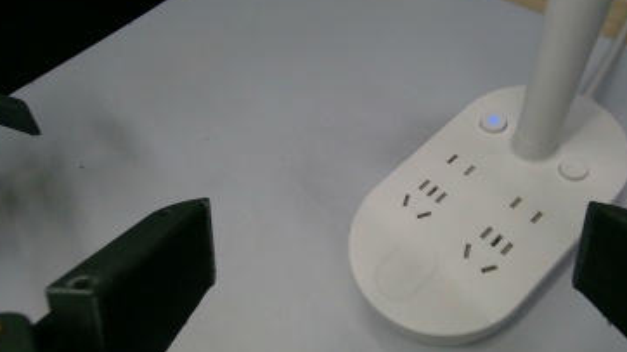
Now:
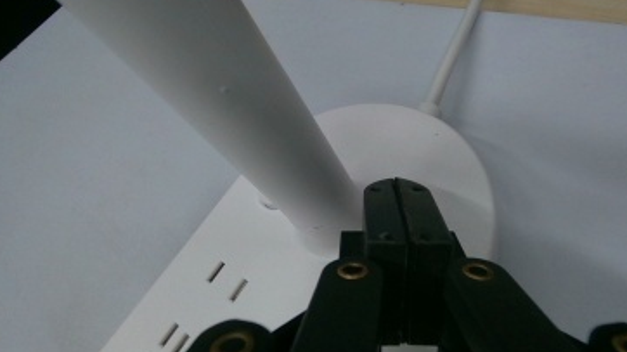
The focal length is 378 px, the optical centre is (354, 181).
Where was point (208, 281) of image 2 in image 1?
[447, 163]
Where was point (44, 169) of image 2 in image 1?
[260, 71]
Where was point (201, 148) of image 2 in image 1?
[400, 86]
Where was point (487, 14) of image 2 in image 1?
[626, 47]
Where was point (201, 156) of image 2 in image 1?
[400, 92]
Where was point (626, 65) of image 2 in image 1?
out of view
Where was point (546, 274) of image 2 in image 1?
out of view
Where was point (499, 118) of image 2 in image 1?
[626, 117]
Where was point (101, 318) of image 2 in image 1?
[330, 177]
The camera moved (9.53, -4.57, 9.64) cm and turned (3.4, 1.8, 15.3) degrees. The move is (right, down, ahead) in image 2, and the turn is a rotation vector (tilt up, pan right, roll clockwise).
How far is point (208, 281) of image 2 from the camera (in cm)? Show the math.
Match in image 1: (447, 163)
Lens distortion: small
With the camera's turn undone = (447, 163) rotated by (-3.4, -1.8, -15.3) degrees = (429, 163)
Shift in x = 429 - 208 = 221 px
Pixels from centre = 429 - 354 = 75 px
Depth = (focal length · move right - pixels from centre · move ahead) / shift = (378 · 9.53 - 75 · 9.64) / 221 = (3602.34 - 723) / 221 = 2879.34 / 221 = 13.0 cm
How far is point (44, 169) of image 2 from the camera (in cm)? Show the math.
Match in image 1: (260, 71)
Lens distortion: small
With the camera's turn undone = (260, 71) rotated by (-3.4, -1.8, -15.3) degrees = (226, 124)
Shift in x = 226 - 44 = 182 px
Pixels from centre = 226 - 354 = -128 px
Depth = (focal length · move right - pixels from centre · move ahead) / shift = (378 · 9.53 - (-128) · 9.64) / 182 = (3602.34 - (-1233.92)) / 182 = 4836.26 / 182 = 26.6 cm
